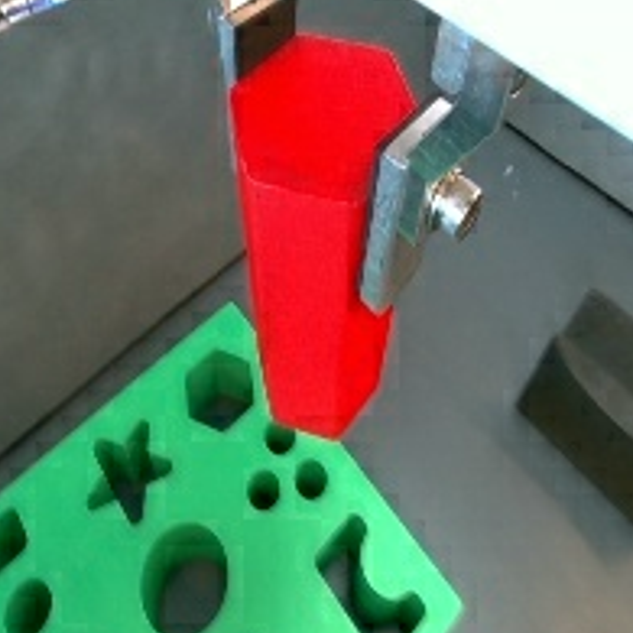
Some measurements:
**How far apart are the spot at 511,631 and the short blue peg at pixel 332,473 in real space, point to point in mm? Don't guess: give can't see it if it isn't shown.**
can't see it

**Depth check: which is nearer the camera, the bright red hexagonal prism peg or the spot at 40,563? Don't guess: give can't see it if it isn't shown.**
the bright red hexagonal prism peg

